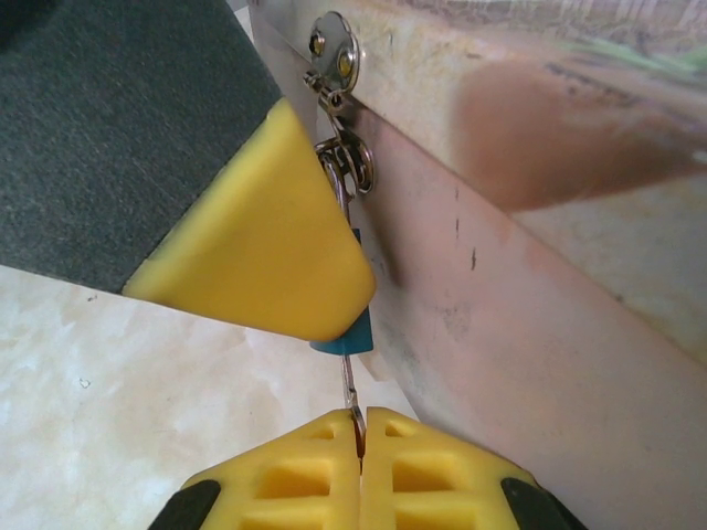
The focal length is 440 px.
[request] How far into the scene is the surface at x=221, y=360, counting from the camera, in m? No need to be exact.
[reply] 0.19 m
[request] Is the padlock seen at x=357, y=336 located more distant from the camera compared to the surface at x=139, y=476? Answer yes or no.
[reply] no
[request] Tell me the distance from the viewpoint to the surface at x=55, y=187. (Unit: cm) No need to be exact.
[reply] 5 cm
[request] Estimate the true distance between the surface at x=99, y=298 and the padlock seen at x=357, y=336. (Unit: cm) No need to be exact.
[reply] 20 cm
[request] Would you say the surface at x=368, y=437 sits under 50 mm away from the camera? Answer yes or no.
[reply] no
